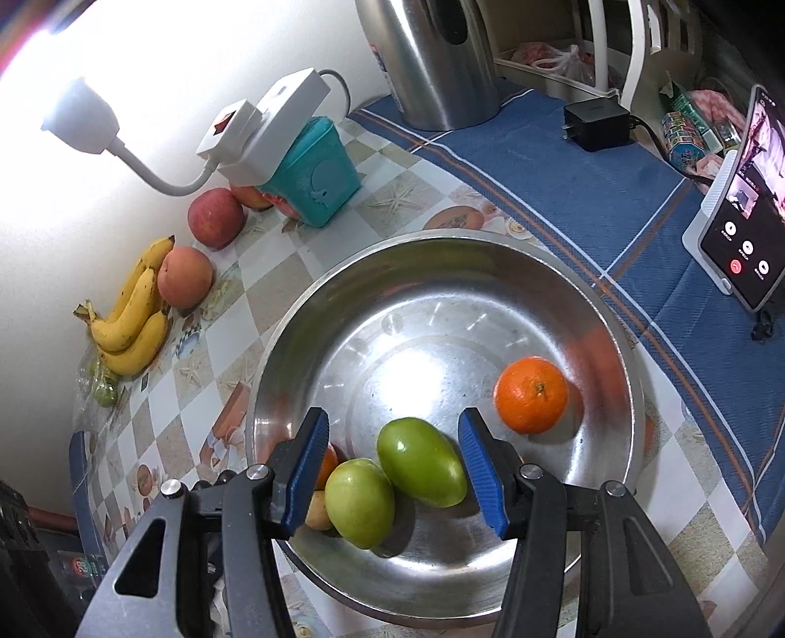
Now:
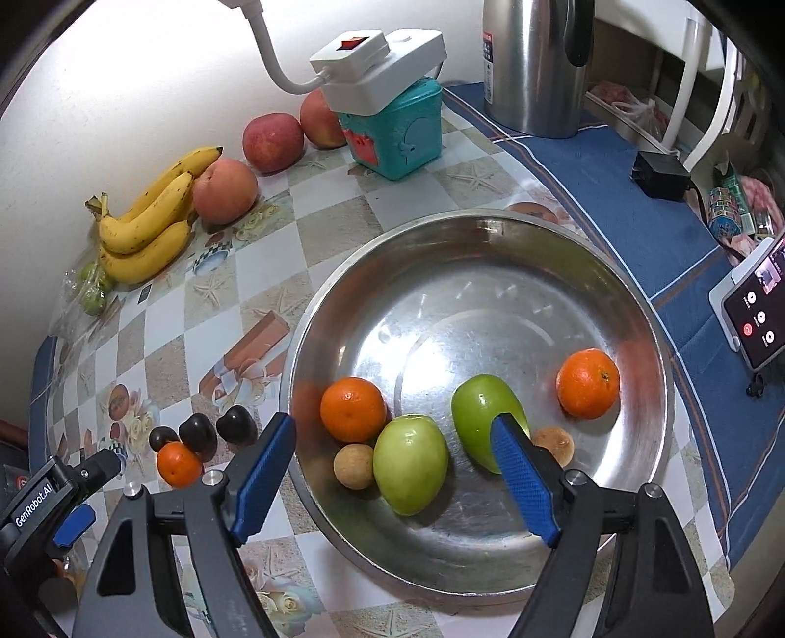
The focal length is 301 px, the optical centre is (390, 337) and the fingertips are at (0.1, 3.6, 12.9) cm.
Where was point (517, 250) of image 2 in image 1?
[439, 267]
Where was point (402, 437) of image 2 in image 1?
[338, 483]
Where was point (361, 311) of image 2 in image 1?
[305, 369]
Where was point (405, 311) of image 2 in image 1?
[343, 359]
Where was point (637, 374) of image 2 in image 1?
[594, 367]
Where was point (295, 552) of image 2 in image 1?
[297, 586]
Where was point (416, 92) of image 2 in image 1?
[307, 139]
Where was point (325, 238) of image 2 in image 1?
[269, 303]
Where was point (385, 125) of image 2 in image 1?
[289, 182]
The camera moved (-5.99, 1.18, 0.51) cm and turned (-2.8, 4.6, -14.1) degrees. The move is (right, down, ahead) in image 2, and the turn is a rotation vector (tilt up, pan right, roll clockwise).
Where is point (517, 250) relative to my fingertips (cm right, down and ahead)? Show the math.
Same point in image 1: (439, 267)
Lens distortion: too large to triangulate
Depth ≈ 18.3 cm
Right of the camera ≈ 8.5 cm
Down from the camera ≈ -5.8 cm
From the fingertips = (right, down, depth) - fingertips = (8.5, -5.8, 18.3) - (0.1, 3.6, 12.9) = (8.4, -9.4, 5.4) cm
Between the fingers? no
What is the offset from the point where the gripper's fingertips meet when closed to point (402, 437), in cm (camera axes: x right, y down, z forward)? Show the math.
Same point in image 1: (338, 483)
Lens distortion: small
Corrected for the turn = (338, 483) rotated by (2.8, -4.6, 14.1) degrees = (282, 448)
Shift in x = 282 - 402 = -120 px
Pixels from centre = 282 - 390 = -108 px
Depth = (focal length · move right - pixels from centre · move ahead) / shift = (301 · (-5.99) - (-108) · 0.51) / (-120) = (-1802.99 - (-55.08)) / (-120) = -1747.91 / (-120) = 14.6 cm
Right of the camera ≈ 0.6 cm
Down from the camera ≈ 5.0 cm
From the fingertips = (right, down, depth) - fingertips = (0.6, 5.0, 14.6) - (0.1, 3.6, 12.9) = (0.5, 1.4, 1.7) cm
Between the fingers? maybe
